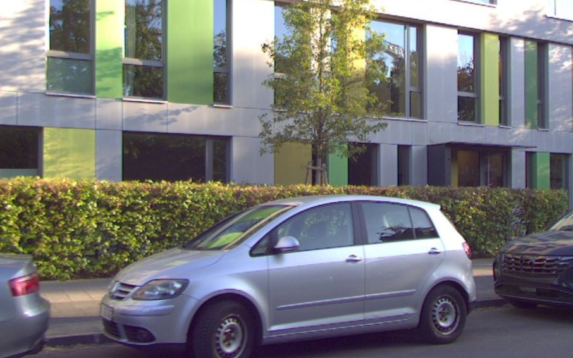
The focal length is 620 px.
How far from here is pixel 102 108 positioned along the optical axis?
1509cm

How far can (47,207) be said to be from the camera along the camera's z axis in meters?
10.7

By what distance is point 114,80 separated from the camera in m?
15.3

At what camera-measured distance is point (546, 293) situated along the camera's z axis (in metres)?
8.03

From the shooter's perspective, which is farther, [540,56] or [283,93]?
[540,56]

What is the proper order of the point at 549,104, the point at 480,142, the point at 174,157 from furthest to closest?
1. the point at 174,157
2. the point at 549,104
3. the point at 480,142

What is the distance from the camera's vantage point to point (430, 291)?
21.9ft

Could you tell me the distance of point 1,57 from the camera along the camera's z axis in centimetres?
1407

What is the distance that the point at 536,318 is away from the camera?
8.04 metres

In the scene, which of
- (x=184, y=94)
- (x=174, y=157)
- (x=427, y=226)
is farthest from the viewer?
(x=174, y=157)

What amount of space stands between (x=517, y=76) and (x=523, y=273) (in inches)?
591

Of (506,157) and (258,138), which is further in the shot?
(506,157)

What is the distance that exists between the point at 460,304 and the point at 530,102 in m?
16.9

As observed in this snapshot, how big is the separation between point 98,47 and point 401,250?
1105cm

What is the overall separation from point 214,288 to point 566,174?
2049 cm

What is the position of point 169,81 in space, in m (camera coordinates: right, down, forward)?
(-3.02, -2.39, 15.91)

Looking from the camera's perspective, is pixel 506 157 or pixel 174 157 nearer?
pixel 506 157

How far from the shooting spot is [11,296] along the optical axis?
4734mm

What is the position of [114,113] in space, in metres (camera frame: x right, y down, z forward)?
(-4.26, -1.55, 15.23)

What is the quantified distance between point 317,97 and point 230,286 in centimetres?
848

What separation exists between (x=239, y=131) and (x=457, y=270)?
10.6 m

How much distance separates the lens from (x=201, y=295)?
5.37 meters

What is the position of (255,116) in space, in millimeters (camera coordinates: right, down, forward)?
(-868, -1641, 16988)
